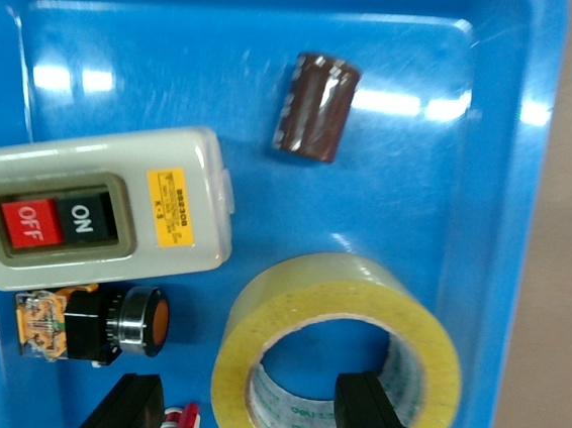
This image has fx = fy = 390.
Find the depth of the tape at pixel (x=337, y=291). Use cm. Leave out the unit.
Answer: 16.5
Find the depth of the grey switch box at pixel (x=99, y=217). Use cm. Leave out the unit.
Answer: 14.9
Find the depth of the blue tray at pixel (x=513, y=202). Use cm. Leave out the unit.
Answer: 17.5
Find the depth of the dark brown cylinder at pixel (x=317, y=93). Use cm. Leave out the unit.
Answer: 16.7
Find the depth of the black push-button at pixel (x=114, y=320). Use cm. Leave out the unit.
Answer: 18.8
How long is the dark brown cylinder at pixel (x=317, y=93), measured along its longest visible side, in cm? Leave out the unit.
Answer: 4.2
